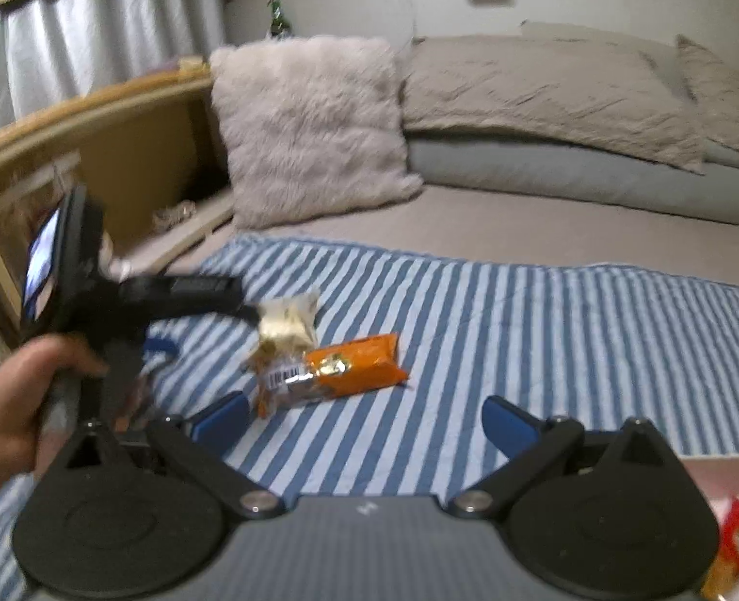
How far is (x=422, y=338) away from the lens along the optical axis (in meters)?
0.34

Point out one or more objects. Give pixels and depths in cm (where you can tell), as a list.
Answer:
- striped cloth (513, 334): 32.4 cm
- fluffy grey pillow (309, 130): 56.9 cm
- wooden shelf (101, 130)
- red package (736, 538)
- beige blanket (552, 91): 58.3 cm
- orange snack pack (362, 368): 28.6 cm

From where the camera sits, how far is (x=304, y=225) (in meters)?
0.64

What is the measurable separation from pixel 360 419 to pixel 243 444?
9.7 centimetres

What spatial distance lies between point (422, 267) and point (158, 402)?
330 mm

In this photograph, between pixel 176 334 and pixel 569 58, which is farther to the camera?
pixel 569 58

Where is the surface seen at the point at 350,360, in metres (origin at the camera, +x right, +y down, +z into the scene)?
(-0.016, 0.050, 0.293)

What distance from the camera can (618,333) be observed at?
0.29m

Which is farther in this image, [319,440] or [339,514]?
[319,440]

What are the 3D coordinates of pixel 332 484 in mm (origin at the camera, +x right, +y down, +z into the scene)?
(-26, 129, 228)

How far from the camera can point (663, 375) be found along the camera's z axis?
0.24 m

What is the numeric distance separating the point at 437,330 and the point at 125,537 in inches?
12.90

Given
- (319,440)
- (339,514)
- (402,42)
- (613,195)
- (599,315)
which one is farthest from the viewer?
(402,42)

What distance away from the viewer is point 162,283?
213mm

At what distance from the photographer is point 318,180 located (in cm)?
60.5

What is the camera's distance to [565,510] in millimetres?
48

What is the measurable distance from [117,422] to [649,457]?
0.934 ft

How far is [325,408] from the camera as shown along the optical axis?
290mm
